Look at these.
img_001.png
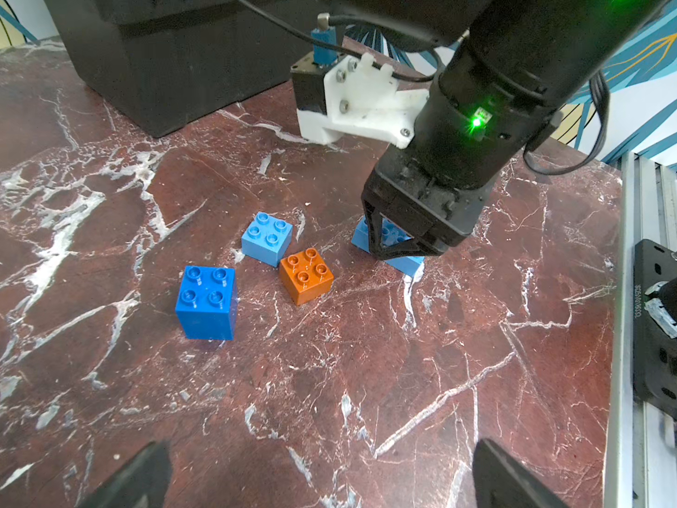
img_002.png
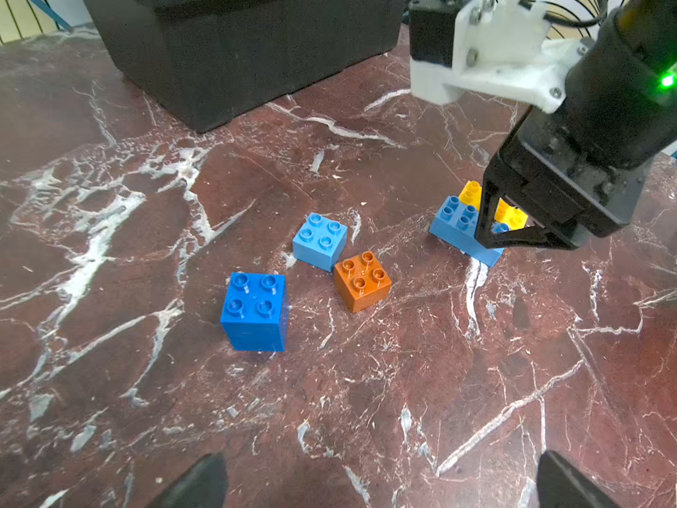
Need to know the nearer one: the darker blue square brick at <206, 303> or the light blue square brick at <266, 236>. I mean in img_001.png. The closer one is the darker blue square brick.
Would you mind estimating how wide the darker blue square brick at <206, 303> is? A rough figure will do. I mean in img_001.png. 33 mm wide.
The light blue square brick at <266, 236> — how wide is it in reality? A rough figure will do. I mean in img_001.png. Approximately 36 mm.
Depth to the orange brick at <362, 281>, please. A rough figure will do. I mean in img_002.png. Somewhere near 229 mm.
